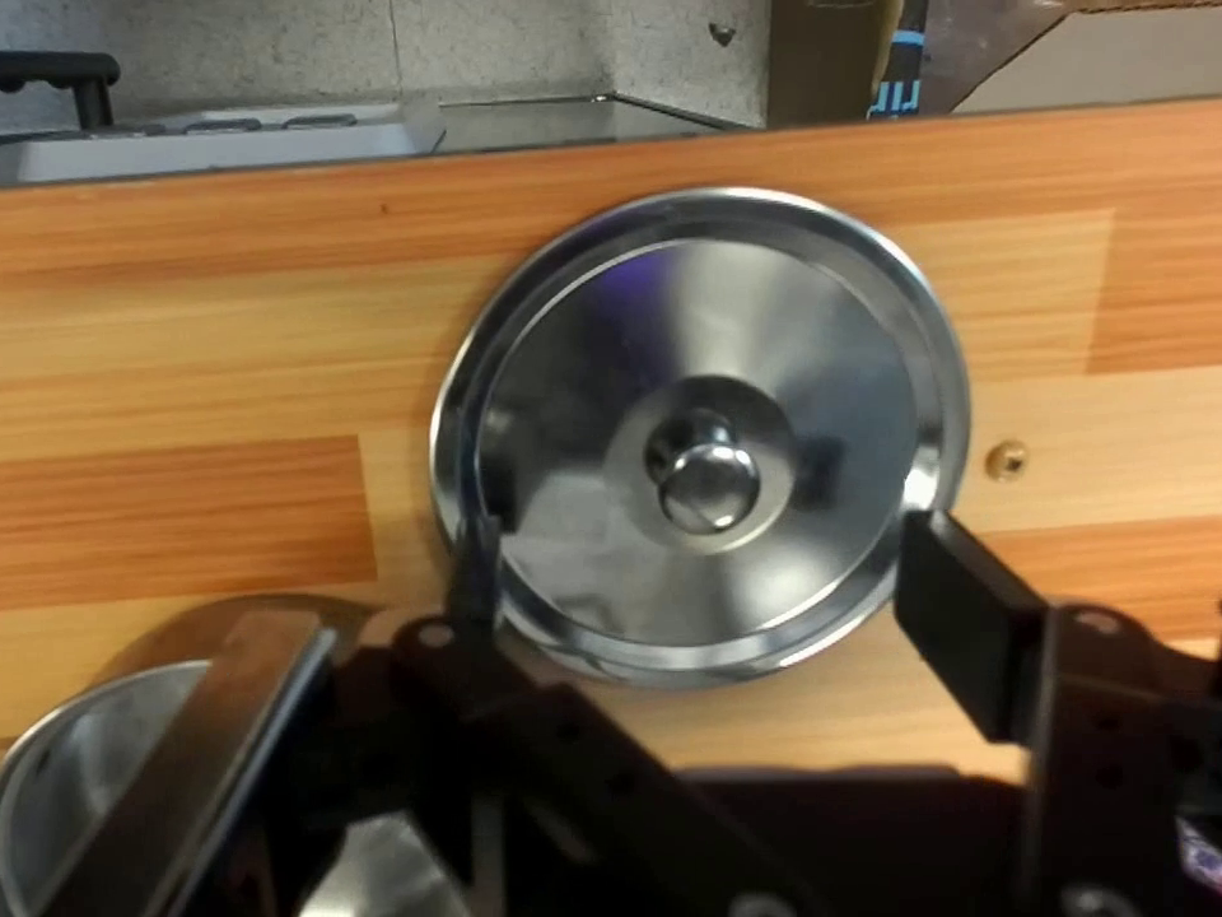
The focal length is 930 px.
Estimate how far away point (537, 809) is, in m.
0.086
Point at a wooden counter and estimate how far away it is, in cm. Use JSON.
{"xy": [56, 358], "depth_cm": 16.1}
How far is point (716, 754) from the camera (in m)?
0.199
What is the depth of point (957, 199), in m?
0.155
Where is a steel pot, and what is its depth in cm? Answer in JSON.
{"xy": [75, 746], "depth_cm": 16.7}
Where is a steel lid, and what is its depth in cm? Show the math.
Location: (703, 369)
Endpoints: (429, 436), (969, 436)
Size in pixels = 969 − 429 = 540 px
Real size ≈ 9.6 cm
Distance from the camera = focal length × real size ÷ size in pixels = 930 × 9.6 ÷ 540 = 16.5 cm
